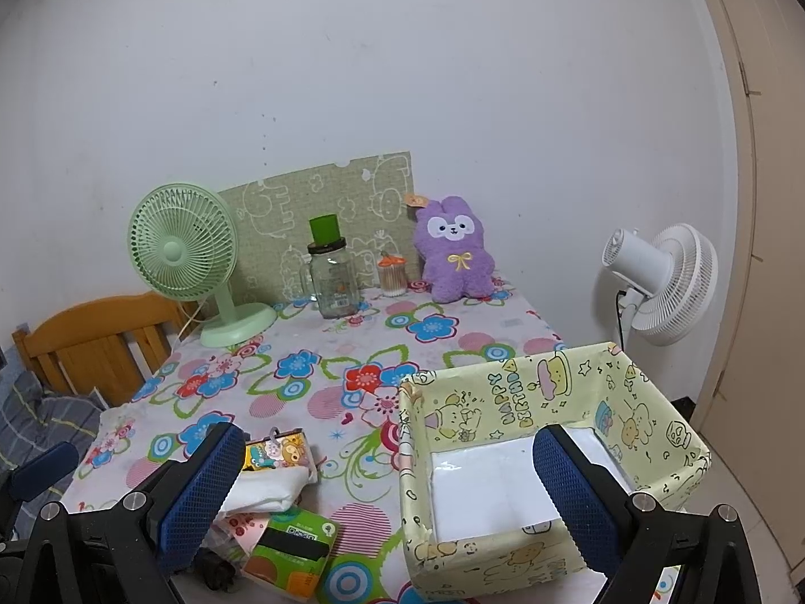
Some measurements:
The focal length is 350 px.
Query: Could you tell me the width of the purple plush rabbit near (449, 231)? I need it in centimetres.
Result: 12 centimetres wide.
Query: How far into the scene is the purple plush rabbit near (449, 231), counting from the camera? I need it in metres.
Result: 0.63 metres, roughly.
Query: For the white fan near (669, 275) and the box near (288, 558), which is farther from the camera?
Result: The white fan lies farther out.
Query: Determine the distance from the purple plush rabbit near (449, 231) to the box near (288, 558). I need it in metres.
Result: roughly 0.58 metres
